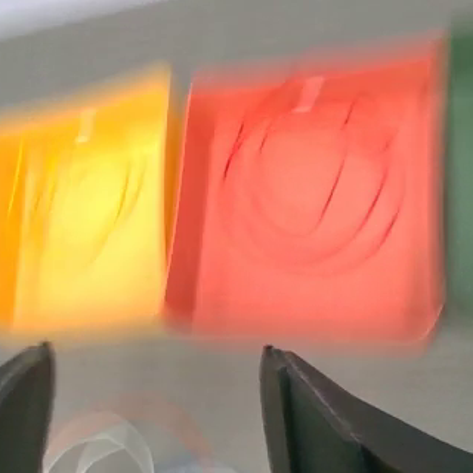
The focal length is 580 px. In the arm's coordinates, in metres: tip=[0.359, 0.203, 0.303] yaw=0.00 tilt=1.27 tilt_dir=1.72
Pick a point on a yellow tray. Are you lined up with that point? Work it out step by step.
Yellow tray: at (80, 169)
Where the gripper would land if it went straight down: (339, 457)
Error right in the image ≈ -0.214 m
Error up in the image ≈ 0.272 m
Image right, in the arm's axes = (cos(yaw), sin(yaw)) = (cos(0.00), sin(0.00)) = (1.000, 0.000)
Image up, in the arm's axes = (-sin(yaw), cos(yaw)) = (0.000, 1.000)
Move = error right * image right + error up * image up = -0.214 * (1.000, 0.000) + 0.272 * (0.000, 1.000) = (-0.214, 0.272) m
New position = tip + move = (0.359, 0.203) + (-0.214, 0.272) = (0.145, 0.475) m
Length of the move = sqrt((-0.214)^2 + 0.272^2) = 0.346 m
Lined up (within 0.02 m)? 0.346 >= 0.02, so no
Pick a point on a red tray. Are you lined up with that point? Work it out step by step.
Red tray: at (306, 228)
Where the gripper would land if it went straight down: (339, 457)
Error right in the image ≈ -0.008 m
Error up in the image ≈ 0.171 m
Image right, in the arm's axes = (cos(yaw), sin(yaw)) = (cos(0.00), sin(0.00)) = (1.000, 0.000)
Image up, in the arm's axes = (-sin(yaw), cos(yaw)) = (0.000, 1.000)
Move = error right * image right + error up * image up = -0.008 * (1.000, 0.000) + 0.171 * (0.000, 1.000) = (-0.008, 0.171) m
New position = tip + move = (0.359, 0.203) + (-0.008, 0.171) = (0.351, 0.374) m
Length of the move = sqrt((-0.008)^2 + 0.171^2) = 0.171 m
Lined up (within 0.02 m)? 0.171 >= 0.02, so no
